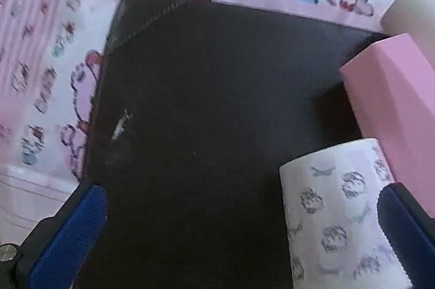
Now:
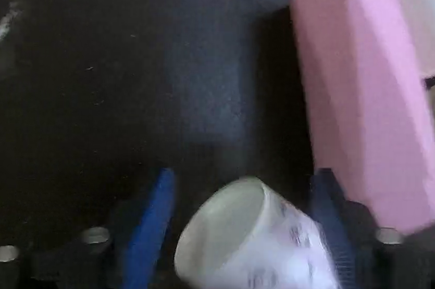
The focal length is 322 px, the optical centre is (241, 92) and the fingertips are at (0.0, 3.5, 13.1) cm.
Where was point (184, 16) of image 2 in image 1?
[262, 105]
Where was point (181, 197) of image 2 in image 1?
[281, 244]
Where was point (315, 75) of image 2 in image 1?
[370, 130]
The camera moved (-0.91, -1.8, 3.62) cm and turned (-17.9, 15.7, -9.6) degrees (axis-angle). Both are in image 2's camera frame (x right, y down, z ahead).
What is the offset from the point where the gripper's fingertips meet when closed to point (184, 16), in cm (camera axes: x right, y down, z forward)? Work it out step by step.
Same point in image 1: (262, 105)
Lens distortion: too large to triangulate
Depth: about 14.2 cm
Right of the camera: about -2.6 cm
Down from the camera: about -3.5 cm
From the fingertips = (right, down, depth) - fingertips = (-2.6, -3.5, 14.2) - (0.0, 3.5, 13.1) = (-2.6, -7.0, 1.1) cm
Between the fingers? no
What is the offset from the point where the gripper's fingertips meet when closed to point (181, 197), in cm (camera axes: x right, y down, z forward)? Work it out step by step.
Same point in image 1: (281, 244)
Lens distortion: too large to triangulate
Depth: about 14.7 cm
Right of the camera: about -2.9 cm
Down from the camera: about 5.1 cm
From the fingertips = (right, down, depth) - fingertips = (-2.9, 5.1, 14.7) - (0.0, 3.5, 13.1) = (-2.9, 1.6, 1.6) cm
Between the fingers? no
